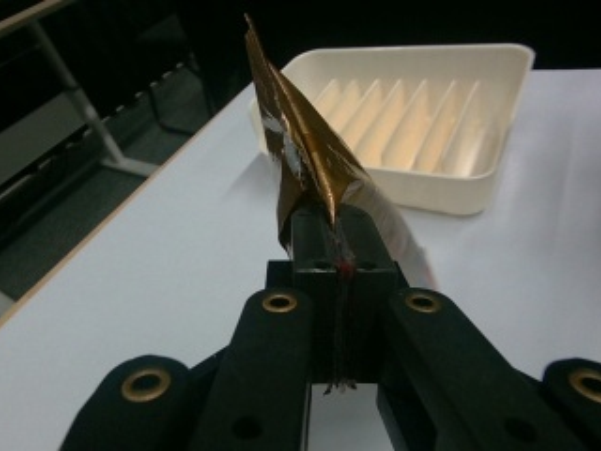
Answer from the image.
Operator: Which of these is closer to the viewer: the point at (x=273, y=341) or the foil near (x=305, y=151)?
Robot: the point at (x=273, y=341)
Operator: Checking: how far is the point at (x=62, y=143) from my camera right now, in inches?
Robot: 81.3 inches
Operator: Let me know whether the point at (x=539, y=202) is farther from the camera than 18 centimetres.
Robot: yep
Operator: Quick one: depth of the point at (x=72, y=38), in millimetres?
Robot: 2007 millimetres
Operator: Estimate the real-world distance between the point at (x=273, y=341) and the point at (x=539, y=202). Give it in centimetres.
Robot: 35.7 centimetres
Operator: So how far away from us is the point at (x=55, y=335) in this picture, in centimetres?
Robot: 36.3 centimetres
